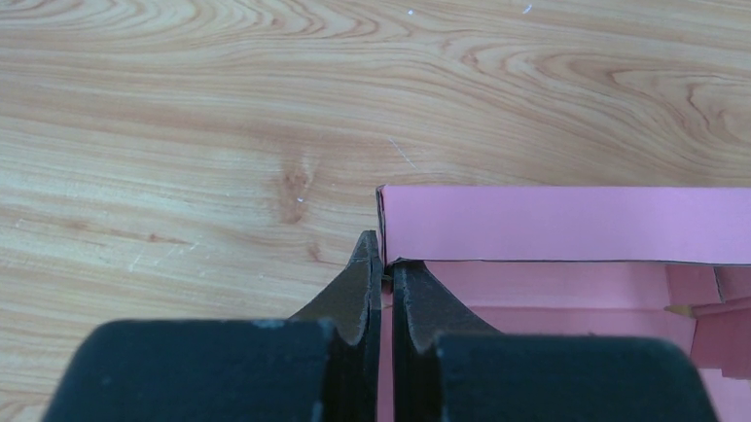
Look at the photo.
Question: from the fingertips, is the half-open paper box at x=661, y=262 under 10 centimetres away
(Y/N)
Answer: Y

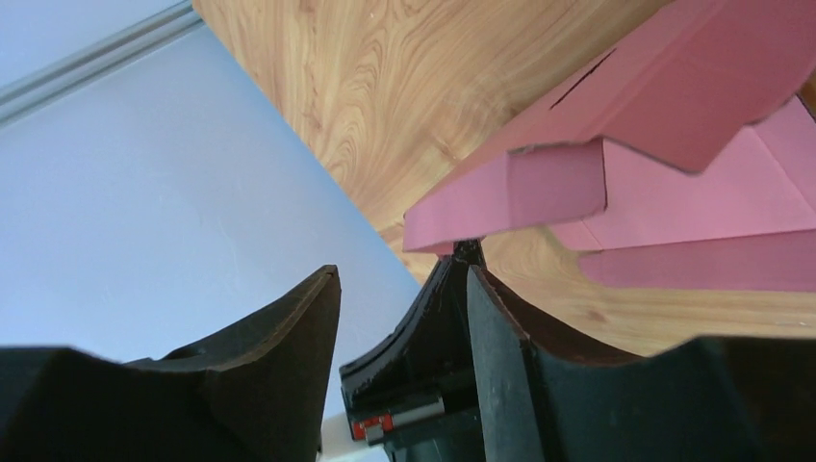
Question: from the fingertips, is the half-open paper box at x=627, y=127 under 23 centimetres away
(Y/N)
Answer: Y

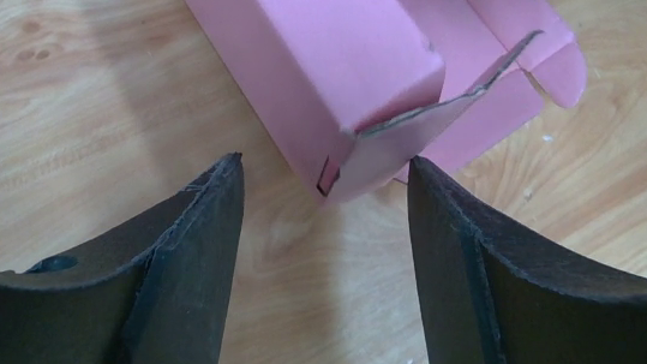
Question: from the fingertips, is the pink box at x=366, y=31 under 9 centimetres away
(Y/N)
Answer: Y

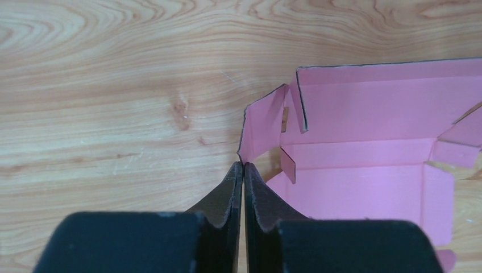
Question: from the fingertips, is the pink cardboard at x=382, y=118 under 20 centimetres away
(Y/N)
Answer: Y

